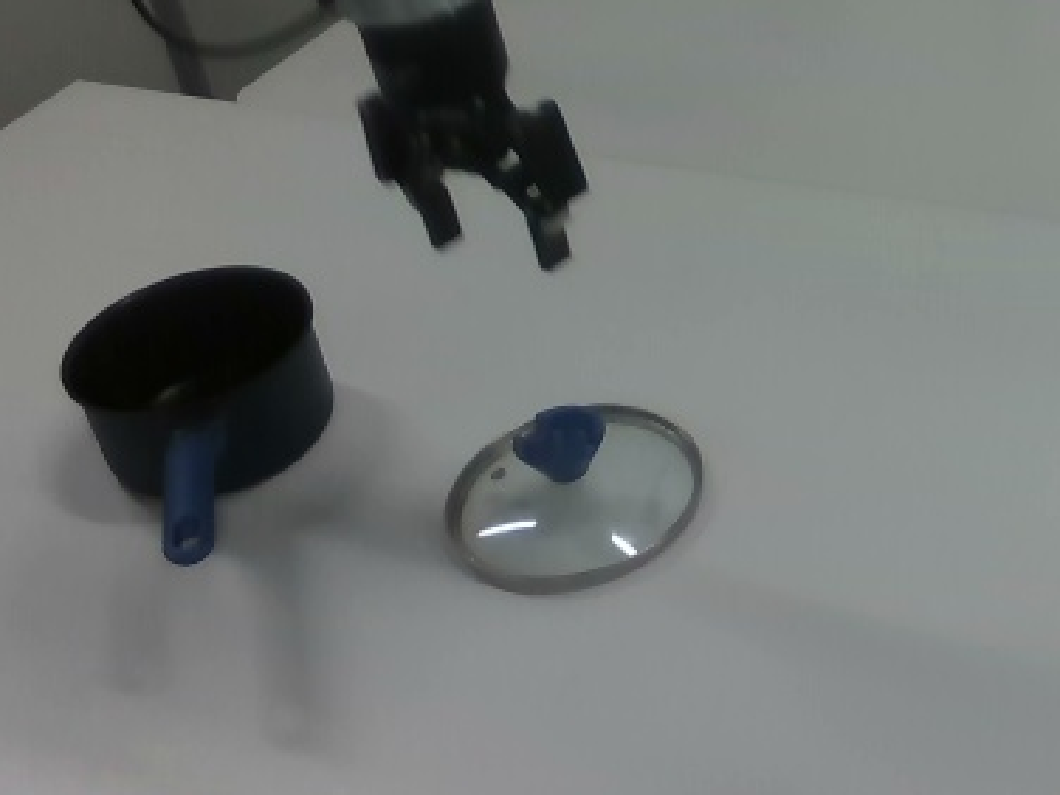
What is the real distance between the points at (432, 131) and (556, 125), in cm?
8.0
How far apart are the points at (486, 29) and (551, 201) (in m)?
0.101
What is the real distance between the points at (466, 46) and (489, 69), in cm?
2.0
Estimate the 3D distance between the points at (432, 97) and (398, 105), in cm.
2.3
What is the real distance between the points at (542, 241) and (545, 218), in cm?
1.6
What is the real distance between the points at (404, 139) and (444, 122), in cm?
6.8
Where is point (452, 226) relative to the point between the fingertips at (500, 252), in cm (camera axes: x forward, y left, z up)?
2.4, 3.3, 1.6
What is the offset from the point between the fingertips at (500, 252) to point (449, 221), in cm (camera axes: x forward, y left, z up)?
2.2, 3.4, 1.9
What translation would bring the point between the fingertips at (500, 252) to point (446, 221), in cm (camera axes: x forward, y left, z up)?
2.0, 3.6, 1.9
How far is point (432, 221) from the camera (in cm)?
103.8
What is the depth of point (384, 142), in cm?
101.9
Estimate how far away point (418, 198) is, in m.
1.033
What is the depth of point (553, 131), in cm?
94.8
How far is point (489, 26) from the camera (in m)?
0.944
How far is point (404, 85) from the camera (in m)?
0.935
